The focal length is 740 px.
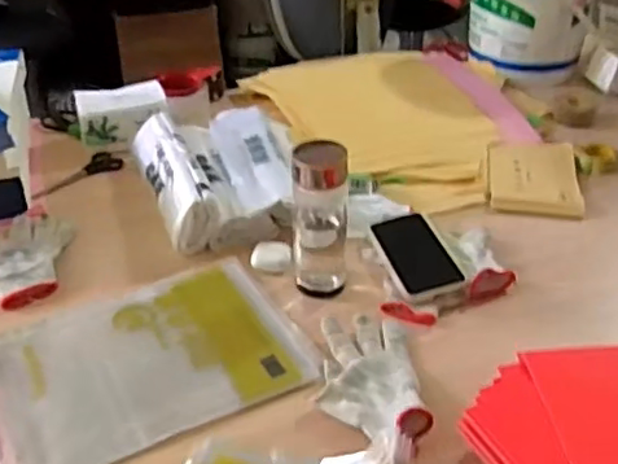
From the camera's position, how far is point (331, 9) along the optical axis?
1.545m

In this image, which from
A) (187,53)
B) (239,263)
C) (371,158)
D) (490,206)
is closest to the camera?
(239,263)

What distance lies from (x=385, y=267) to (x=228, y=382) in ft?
0.869

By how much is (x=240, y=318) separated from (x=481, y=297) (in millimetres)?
296

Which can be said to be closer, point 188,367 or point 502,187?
point 188,367

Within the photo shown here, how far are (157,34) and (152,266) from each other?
6.649ft

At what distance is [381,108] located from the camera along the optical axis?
4.249 ft

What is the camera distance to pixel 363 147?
1.215 metres

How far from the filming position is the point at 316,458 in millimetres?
698

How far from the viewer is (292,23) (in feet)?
5.140

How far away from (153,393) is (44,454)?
0.395ft

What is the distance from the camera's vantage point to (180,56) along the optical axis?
2.801 metres

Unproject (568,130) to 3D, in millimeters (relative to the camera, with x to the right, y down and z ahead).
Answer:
(440, -173, 1261)

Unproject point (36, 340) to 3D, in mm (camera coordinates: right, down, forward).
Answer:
(-307, 122, 835)

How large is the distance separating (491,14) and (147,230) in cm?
77.4

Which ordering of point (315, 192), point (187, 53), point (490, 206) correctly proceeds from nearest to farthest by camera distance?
1. point (315, 192)
2. point (490, 206)
3. point (187, 53)

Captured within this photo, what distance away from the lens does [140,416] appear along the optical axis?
74.8 cm

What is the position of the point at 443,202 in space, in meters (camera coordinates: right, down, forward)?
(0.197, -0.043, 1.087)

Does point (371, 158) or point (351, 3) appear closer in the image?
point (371, 158)

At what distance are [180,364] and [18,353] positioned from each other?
0.597ft

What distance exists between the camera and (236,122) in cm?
118.9

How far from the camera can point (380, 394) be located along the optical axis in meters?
0.767

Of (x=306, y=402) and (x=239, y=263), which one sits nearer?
(x=306, y=402)
